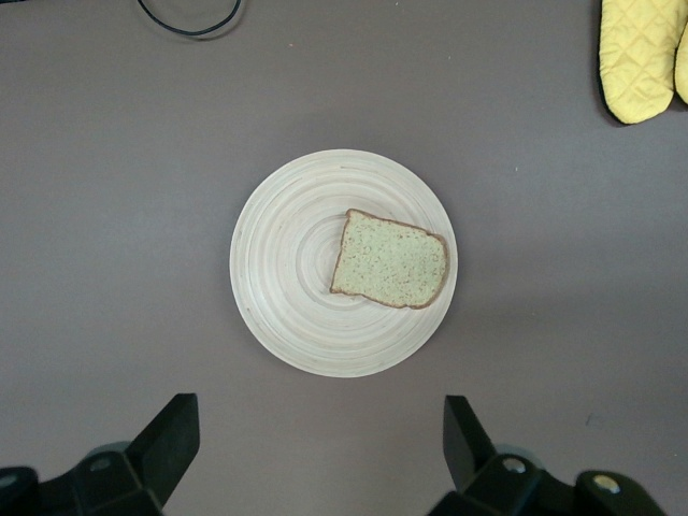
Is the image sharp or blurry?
Fairly sharp

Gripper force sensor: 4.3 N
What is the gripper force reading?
The gripper force sensor reads 4.3 N.

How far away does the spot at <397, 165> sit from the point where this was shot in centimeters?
55.0cm.

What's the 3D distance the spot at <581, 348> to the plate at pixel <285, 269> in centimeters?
43.7cm.

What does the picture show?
A slice of bread lies on a round, pale plate on a grey surface, with black gripper fingers at the bottom, a yellow quilted item at the top right and a dark cable at the top left.

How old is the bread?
I can't tell the bread's age from a photo.

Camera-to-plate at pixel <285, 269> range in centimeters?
57.7cm.

